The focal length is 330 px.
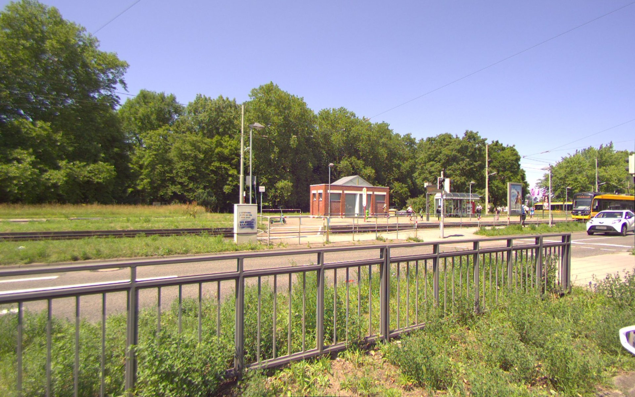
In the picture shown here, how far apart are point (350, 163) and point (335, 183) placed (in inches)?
1451

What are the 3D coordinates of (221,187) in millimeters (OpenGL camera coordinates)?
(-15699, 2062, -51811)

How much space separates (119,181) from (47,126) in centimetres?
1042

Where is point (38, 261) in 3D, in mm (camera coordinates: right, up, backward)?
(-6989, -1443, -8088)

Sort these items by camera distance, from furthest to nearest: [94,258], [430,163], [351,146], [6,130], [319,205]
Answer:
1. [351,146]
2. [430,163]
3. [6,130]
4. [319,205]
5. [94,258]

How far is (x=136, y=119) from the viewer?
7151cm

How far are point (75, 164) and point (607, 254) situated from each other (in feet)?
148

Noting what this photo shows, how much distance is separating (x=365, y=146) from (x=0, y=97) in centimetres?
5551

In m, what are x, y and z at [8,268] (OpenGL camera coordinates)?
(-7.52, -1.56, -7.85)

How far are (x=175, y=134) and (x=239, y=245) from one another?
149ft

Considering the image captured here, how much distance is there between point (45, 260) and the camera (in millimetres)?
8154

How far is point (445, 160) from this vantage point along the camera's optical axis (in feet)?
228

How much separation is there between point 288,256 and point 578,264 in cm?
727

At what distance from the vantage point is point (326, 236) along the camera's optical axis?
46.5ft

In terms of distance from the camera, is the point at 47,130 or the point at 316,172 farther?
the point at 316,172

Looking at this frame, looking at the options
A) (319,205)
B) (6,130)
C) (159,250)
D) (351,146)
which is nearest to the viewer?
(159,250)

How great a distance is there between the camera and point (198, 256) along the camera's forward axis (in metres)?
9.64

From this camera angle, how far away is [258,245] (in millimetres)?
11161

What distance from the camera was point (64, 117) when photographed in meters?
36.9

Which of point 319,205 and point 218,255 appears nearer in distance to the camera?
point 218,255

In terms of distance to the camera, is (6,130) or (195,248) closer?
(195,248)

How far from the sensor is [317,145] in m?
68.4

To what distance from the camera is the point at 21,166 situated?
31112mm
